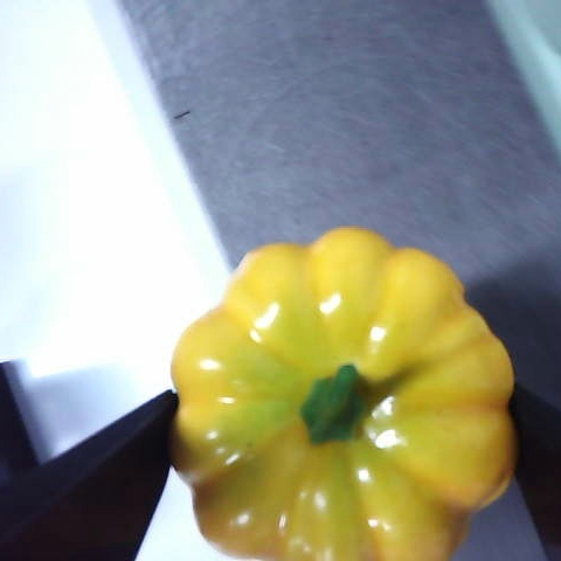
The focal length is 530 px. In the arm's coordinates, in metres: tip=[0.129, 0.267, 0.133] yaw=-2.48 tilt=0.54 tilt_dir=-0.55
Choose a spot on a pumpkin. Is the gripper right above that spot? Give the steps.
Pumpkin: at (343, 392)
Where the gripper would land: (344, 405)
Error right in the picture ≈ 0.004 m
Error up in the picture ≈ 0.006 m
Picture right, in the arm's axes = (cos(yaw), sin(yaw)) = (cos(-2.48), sin(-2.48)) = (-0.789, -0.614)
Picture up, in the arm's axes = (-sin(yaw), cos(yaw)) = (0.614, -0.789)
Move = error right · picture right + error up · picture up = 0.004 · (-0.789, -0.614) + 0.006 · (0.614, -0.789) = (0.001, -0.007) m
New position = tip + move = (0.129, 0.267) + (0.001, -0.007) = (0.130, 0.260) m
Distance to move = √(0.001² + (-0.007)²) = 0.007 m
Lined up (within 0.02 m)? 0.007 < 0.02, so yes
